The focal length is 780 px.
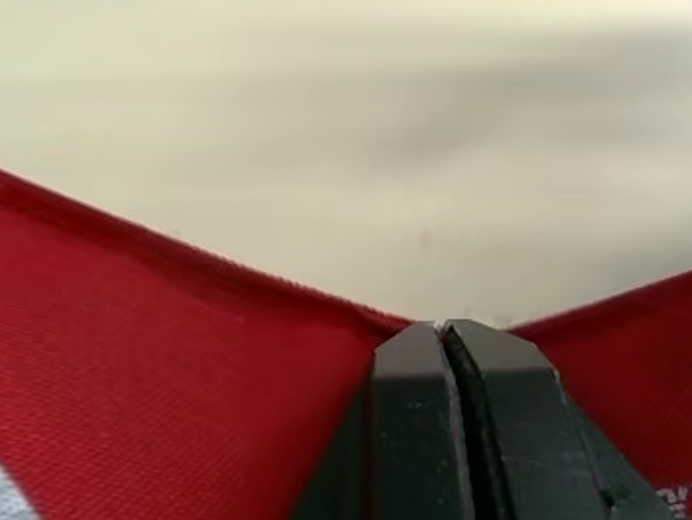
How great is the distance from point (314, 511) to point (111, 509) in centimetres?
2.2

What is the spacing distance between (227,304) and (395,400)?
0.101 feet

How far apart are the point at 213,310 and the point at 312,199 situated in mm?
137

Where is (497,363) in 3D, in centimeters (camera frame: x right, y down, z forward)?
(1.6, 1.1, 8.0)

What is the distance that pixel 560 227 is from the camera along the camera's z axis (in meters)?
0.22

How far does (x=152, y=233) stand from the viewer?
98mm

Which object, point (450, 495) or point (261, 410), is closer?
point (450, 495)

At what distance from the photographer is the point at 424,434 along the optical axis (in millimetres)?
68

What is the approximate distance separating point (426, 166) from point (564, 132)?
2.15 inches

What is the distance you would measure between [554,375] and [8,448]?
54 mm

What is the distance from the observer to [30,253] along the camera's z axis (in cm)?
9.5

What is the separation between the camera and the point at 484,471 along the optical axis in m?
0.07

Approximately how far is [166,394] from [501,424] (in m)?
0.04

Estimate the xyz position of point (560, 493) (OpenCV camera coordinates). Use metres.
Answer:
(0.018, 0.019, 0.062)

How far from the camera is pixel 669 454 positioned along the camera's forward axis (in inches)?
3.47

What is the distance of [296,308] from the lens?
0.10m

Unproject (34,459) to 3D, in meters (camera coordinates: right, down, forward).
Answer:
(-0.030, 0.020, 0.077)

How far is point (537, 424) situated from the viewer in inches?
2.72

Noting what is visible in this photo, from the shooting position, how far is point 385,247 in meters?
0.21
